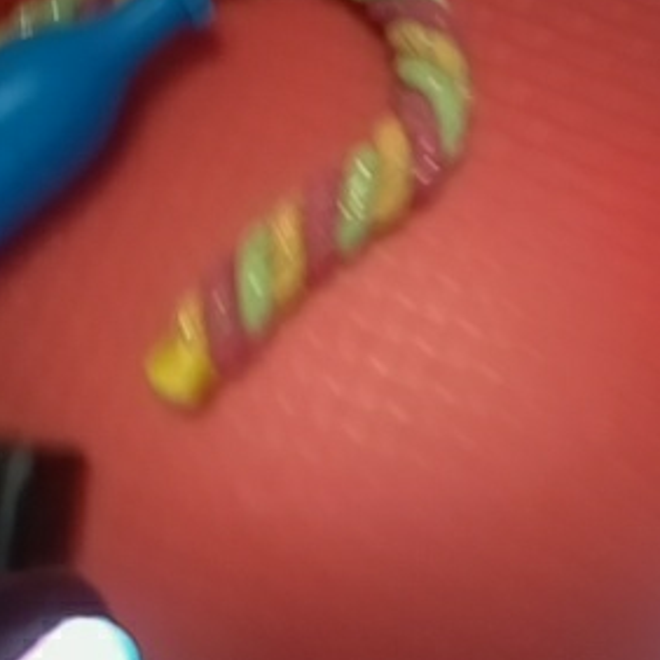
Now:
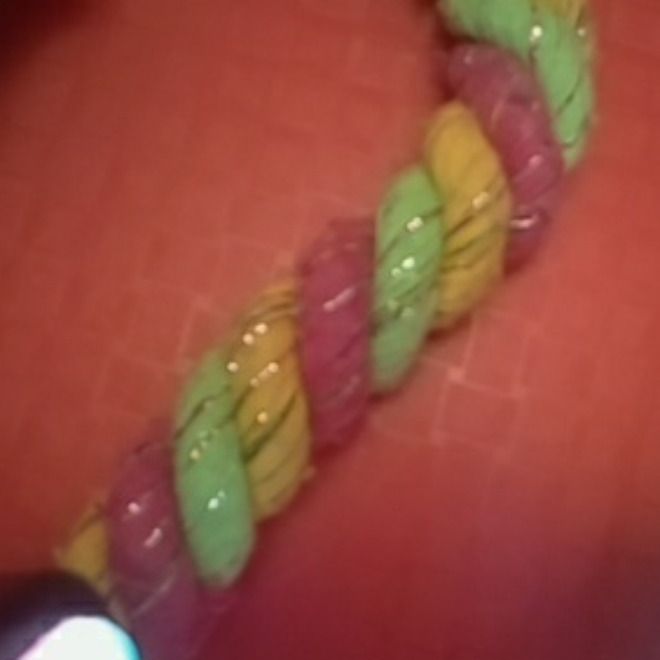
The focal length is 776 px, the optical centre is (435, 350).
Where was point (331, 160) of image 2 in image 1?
[332, 141]
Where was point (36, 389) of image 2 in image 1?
[172, 237]
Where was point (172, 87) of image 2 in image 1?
[257, 97]
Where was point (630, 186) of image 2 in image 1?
[489, 170]
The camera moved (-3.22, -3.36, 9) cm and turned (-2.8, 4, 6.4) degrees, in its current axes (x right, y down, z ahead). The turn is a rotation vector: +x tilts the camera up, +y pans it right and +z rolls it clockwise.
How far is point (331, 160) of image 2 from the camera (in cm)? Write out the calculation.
Same point in image 1: (332, 141)
Lens distortion: small
Corrected for the turn = (332, 141) rotated by (2.8, -4, -6.4) degrees = (249, 113)
Parallax in x = 249 - 331 = -82 px
Pixels from centre = 249 - 435 = -186 px
Depth = (focal length * move right - pixels from centre * move ahead) / parallax = (776 * (-3.22) - (-186) * 9) / (-82) = (-2498.72 - (-1674)) / (-82) = -824.72 / (-82) = 10.1 cm
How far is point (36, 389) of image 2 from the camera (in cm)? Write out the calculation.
Same point in image 1: (172, 237)
Lens distortion: too large to triangulate
Depth by eye: about 9.3 cm
